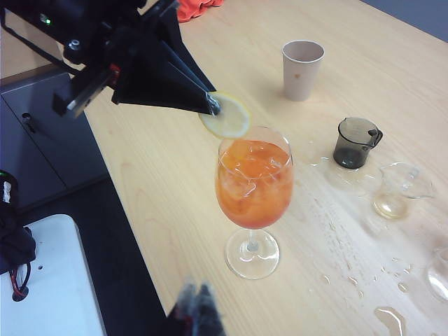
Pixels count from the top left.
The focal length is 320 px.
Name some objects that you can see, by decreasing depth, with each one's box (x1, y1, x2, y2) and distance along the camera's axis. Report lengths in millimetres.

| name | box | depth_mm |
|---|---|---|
| white paper cup | [282, 40, 325, 101] | 612 |
| black measuring cup | [333, 118, 383, 169] | 500 |
| clear glass pitcher | [373, 162, 435, 218] | 490 |
| clear glass | [216, 127, 293, 279] | 284 |

